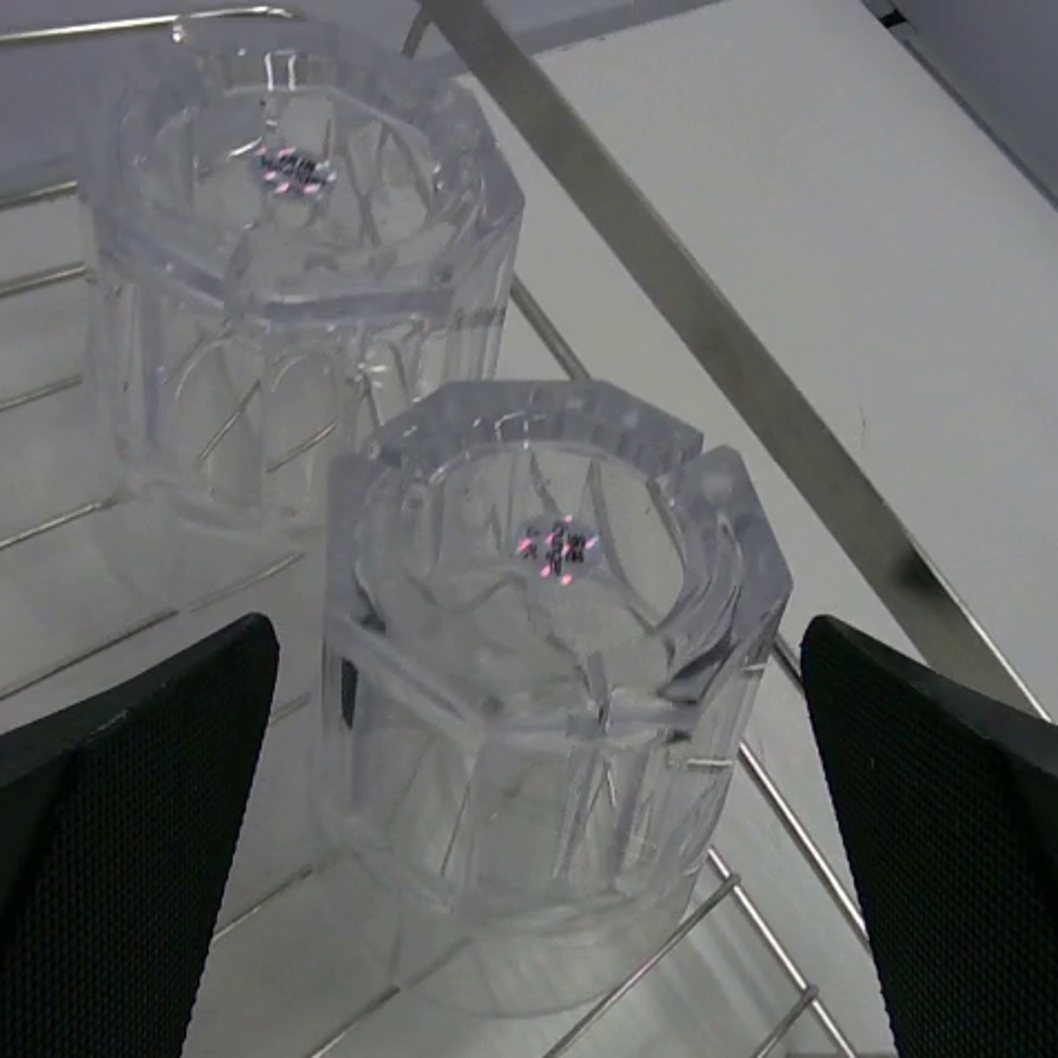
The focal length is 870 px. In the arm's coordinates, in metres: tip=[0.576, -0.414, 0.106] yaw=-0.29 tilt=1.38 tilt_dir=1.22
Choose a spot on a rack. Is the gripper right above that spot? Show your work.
Rack: pixel (804, 999)
Where the gripper would land: (442, 753)
Gap right in the picture: about 0.094 m
Gap up in the picture: about -0.054 m
Picture right, in the arm's axes = (cos(yaw), sin(yaw)) = (cos(-0.29), sin(-0.29)) = (0.958, -0.286)
Picture up, in the arm's axes = (-sin(yaw), cos(yaw)) = (0.286, 0.958)
Move = gap right * picture right + gap up * picture up = 0.094 * (0.958, -0.286) + (-0.054) * (0.286, 0.958) = (0.075, -0.079) m
New position = tip + move = (0.576, -0.414) + (0.075, -0.079) = (0.651, -0.493) m
Length of the move = sqrt(0.075^2 + (-0.079)^2) = 0.109 m
Lined up (within 0.02 m)? 0.109 >= 0.02, so no
